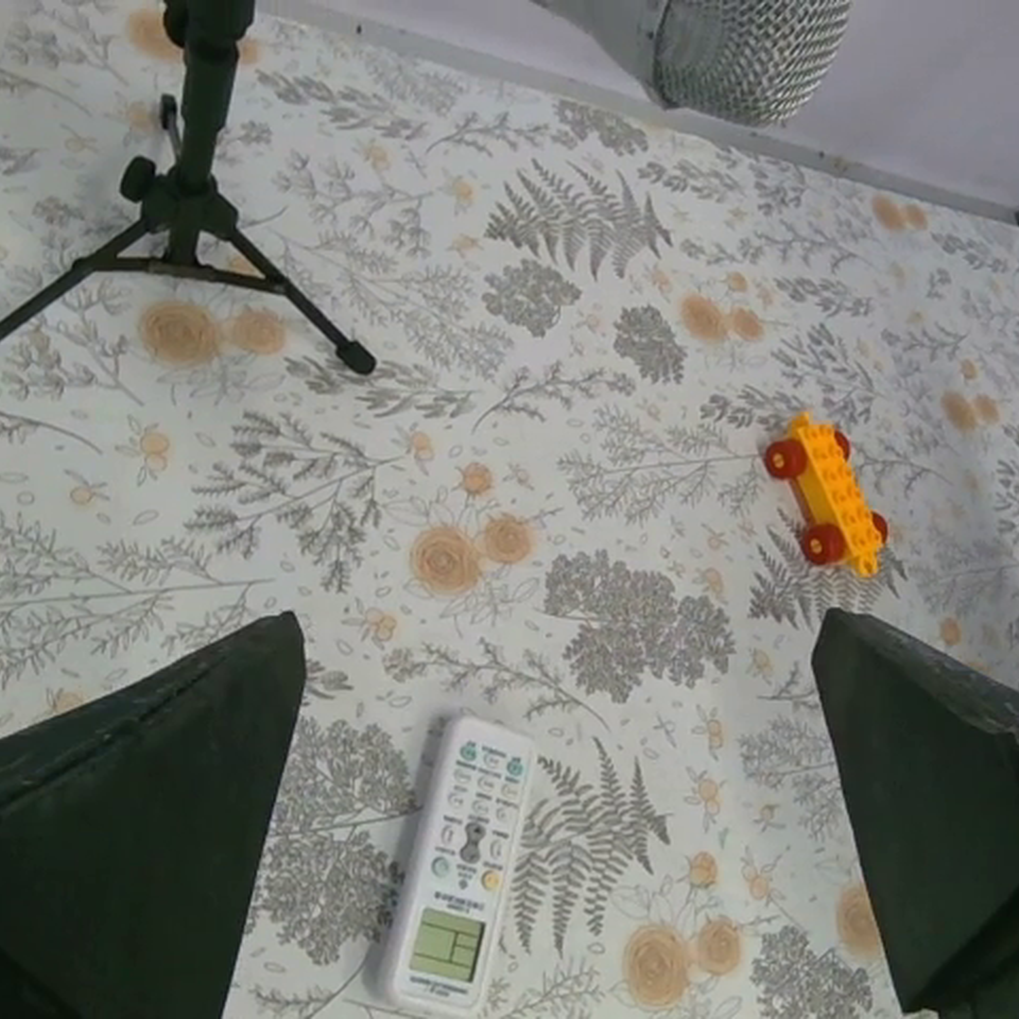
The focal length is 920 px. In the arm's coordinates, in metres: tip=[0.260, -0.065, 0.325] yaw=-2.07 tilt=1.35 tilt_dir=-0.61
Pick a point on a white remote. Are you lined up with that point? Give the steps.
White remote: at (468, 837)
Spot straight below the gripper: (242, 838)
Gap right in the picture ≈ 0.098 m
Gap up in the picture ≈ 0.004 m
Picture right, in the arm's axes = (cos(yaw), sin(yaw)) = (cos(-2.07), sin(-2.07)) = (-0.479, -0.878)
Picture up, in the arm's axes = (-sin(yaw), cos(yaw)) = (0.878, -0.479)
Move = gap right × picture right + gap up × picture up = 0.098 × (-0.479, -0.878) + 0.004 × (0.878, -0.479) = (-0.043, -0.088) m
Goal = tip + move = (0.260, -0.065) + (-0.043, -0.088) = (0.217, -0.153) m
Length of the move = √((-0.043)² + (-0.088)²) = 0.098 m
Lined up (within 0.02 m)? 0.098 ≥ 0.02, so no
